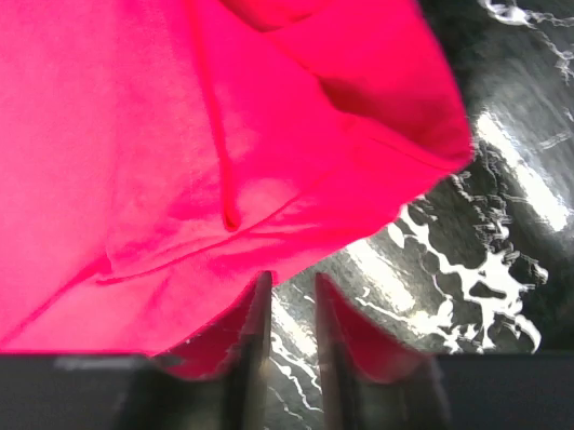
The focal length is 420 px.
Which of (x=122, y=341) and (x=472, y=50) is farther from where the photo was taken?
(x=122, y=341)

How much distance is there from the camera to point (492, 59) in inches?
6.96

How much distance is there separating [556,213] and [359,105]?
10.3 cm

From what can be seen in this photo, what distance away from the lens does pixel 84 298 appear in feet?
1.031

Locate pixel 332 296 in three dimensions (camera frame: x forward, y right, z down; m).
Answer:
(0.122, 0.013, 0.024)

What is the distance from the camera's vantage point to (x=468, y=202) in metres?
0.201

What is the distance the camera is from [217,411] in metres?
0.074

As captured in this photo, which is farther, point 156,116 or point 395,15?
point 156,116

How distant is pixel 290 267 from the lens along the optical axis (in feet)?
0.789

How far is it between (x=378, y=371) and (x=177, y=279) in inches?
8.71

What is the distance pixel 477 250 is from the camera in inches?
8.18

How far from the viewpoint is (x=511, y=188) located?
19.2 centimetres

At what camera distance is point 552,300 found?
8.00 inches

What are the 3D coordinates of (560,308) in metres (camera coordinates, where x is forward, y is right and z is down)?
(0.203, 0.136, 0.046)

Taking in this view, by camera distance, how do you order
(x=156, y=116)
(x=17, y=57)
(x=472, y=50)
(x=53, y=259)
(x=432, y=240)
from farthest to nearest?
(x=53, y=259) → (x=17, y=57) → (x=156, y=116) → (x=432, y=240) → (x=472, y=50)

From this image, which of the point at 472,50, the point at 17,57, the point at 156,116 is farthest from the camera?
the point at 17,57

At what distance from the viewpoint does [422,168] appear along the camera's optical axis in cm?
18.8

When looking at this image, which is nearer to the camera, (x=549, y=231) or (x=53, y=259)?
(x=549, y=231)

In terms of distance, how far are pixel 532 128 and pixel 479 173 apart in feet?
0.094

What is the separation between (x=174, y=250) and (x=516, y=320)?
198 millimetres

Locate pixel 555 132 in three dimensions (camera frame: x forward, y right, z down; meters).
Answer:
(0.178, 0.115, -0.035)

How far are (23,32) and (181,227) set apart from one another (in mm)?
145

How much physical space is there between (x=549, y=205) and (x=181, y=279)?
20.9cm
